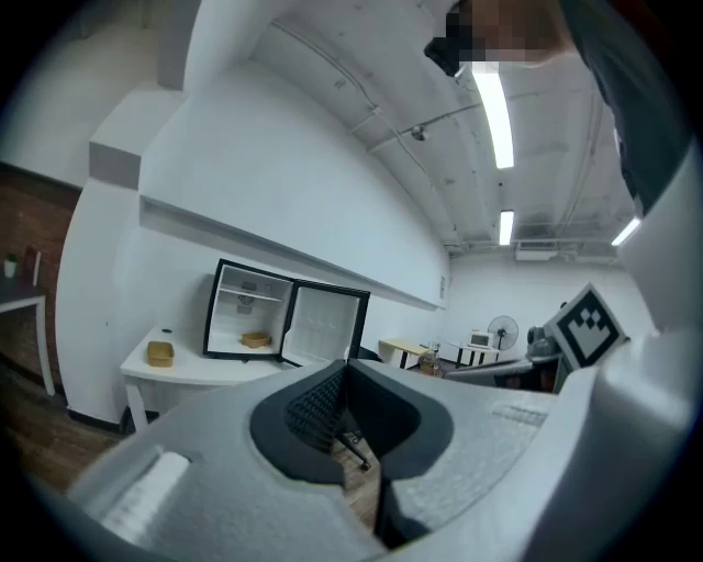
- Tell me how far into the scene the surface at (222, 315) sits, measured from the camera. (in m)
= 0.817
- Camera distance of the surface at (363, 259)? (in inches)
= 68.3
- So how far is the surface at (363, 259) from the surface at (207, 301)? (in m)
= 1.416
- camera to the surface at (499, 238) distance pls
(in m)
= 3.275
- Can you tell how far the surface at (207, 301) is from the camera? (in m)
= 0.891
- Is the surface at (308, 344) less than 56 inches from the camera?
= yes
